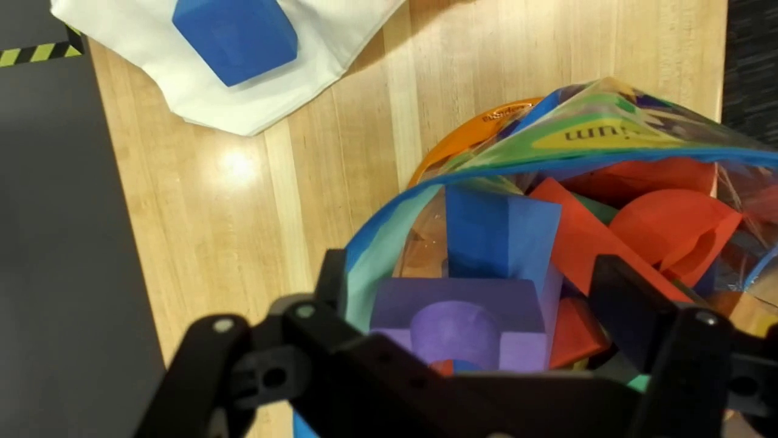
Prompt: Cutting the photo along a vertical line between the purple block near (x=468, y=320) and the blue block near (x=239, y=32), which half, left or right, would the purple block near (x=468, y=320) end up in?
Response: right

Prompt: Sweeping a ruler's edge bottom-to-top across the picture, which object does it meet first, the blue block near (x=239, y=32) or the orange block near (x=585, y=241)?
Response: the orange block

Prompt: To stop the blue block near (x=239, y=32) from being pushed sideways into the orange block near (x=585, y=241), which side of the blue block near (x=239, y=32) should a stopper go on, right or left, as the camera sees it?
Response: right

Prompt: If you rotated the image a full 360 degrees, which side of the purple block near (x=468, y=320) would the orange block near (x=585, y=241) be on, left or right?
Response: right

